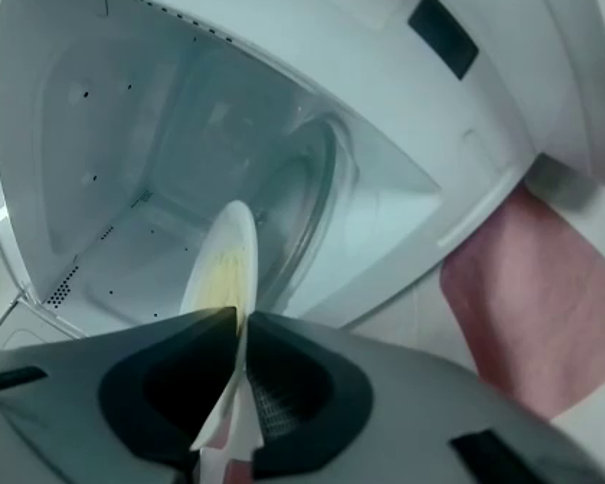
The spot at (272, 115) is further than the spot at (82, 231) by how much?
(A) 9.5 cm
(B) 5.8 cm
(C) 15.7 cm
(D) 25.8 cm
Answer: (A)
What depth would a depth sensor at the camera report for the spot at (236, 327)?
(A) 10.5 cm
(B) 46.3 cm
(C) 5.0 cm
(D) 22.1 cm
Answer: (A)
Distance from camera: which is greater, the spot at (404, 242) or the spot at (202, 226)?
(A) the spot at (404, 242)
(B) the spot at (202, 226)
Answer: (B)
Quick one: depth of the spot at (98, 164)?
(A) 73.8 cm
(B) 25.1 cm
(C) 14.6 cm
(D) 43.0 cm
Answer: (C)
